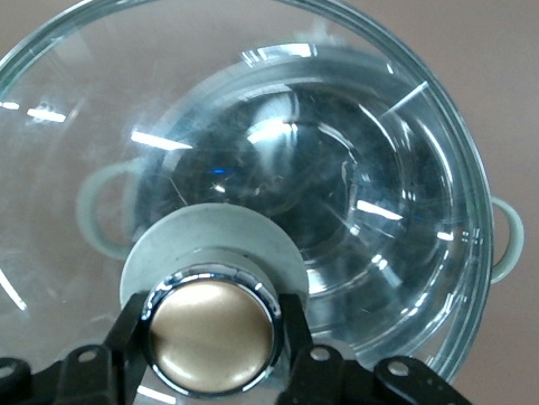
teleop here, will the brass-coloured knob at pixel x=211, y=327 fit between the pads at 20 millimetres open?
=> nope
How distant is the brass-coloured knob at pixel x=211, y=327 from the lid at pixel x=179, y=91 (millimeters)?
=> 105 millimetres
